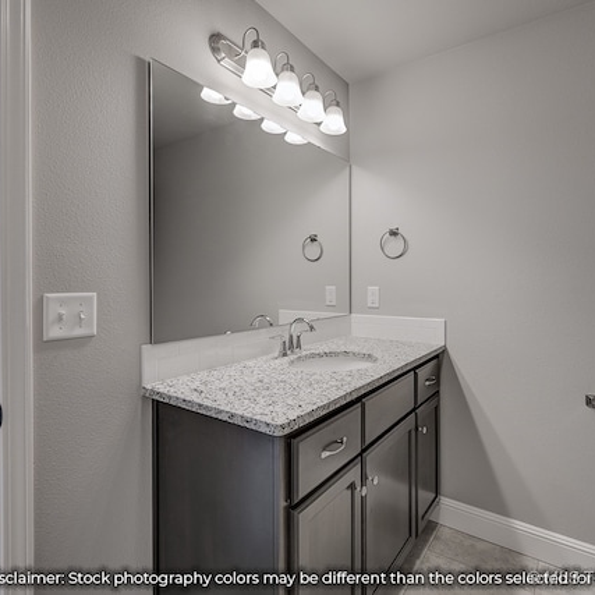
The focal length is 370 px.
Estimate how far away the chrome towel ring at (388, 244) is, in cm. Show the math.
Opposite edges: (394, 227), (394, 260)
True size ≈ 18.4 cm
Size in pixels = 260 − 227 = 33 px
Distance = focal length × true size ÷ size in pixels = 370 × 18.4 ÷ 33 = 206.3 cm
